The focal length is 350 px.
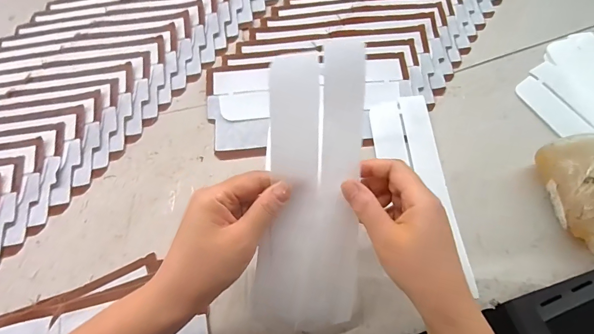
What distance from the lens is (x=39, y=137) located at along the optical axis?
0.408m

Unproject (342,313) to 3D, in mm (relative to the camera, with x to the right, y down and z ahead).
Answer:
(39, 122, 294)

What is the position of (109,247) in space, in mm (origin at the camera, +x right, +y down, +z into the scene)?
(-186, 81, 365)

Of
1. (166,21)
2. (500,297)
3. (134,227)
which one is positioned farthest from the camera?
(166,21)

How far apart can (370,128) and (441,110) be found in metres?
0.092

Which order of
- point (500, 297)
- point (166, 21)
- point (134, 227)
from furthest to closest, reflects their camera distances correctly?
point (166, 21)
point (134, 227)
point (500, 297)

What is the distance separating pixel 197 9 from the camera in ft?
1.573

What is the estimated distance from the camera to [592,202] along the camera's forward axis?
30.7 centimetres

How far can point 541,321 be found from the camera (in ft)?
3.220

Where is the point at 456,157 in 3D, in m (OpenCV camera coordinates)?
(0.180, -0.010, 0.388)

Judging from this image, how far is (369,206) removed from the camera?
25.0 cm

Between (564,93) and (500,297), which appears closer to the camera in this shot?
(500,297)

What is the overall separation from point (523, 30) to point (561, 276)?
1.062 feet

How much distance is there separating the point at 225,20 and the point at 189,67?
0.280ft

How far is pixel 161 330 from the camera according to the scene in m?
0.232

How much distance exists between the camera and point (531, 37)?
45.3cm

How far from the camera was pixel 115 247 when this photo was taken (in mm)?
365

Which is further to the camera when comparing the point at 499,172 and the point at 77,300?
the point at 499,172

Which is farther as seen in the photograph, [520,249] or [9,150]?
[9,150]

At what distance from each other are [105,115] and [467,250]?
0.425m

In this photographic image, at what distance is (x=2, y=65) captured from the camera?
46.2 centimetres

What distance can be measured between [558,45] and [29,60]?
67.5 cm

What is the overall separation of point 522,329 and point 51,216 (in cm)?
123.4
